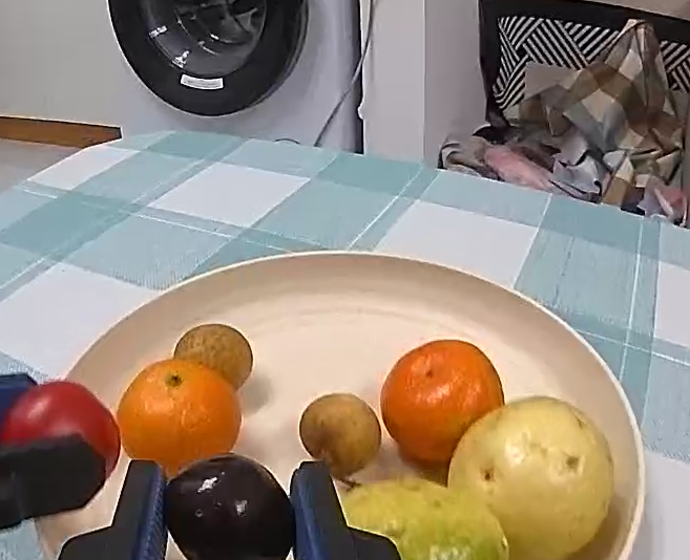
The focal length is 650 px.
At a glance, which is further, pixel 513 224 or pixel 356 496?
pixel 513 224

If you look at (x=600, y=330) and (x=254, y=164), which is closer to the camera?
(x=600, y=330)

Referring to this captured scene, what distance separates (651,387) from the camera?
9.81 inches

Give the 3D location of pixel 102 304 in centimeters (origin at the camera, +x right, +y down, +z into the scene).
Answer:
(-11.7, 1.1, 29.8)

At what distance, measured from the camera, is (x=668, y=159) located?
124.1 centimetres

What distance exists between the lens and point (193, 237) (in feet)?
1.17

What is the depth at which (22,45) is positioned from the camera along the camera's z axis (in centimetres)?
161.4

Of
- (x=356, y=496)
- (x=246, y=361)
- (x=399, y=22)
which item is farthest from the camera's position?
(x=399, y=22)

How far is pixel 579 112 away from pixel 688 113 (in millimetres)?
266

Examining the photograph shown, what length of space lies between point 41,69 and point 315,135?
0.94m

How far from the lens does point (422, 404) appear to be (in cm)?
19.5

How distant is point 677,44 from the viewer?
4.231ft

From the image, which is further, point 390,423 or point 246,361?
point 246,361

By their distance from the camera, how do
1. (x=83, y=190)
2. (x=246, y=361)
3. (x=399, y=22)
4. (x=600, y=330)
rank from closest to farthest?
(x=246, y=361), (x=600, y=330), (x=83, y=190), (x=399, y=22)

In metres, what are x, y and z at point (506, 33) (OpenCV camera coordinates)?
(0.406, -0.592, 1.446)

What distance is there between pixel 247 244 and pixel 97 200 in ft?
0.41

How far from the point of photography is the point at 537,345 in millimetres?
242

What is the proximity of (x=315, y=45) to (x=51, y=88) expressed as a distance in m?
0.93

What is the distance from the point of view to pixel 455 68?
50.91 inches

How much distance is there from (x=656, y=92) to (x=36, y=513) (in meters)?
1.50

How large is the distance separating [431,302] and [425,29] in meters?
0.95

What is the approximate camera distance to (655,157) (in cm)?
124.8

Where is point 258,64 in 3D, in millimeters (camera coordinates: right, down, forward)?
(-152, -411, 1171)
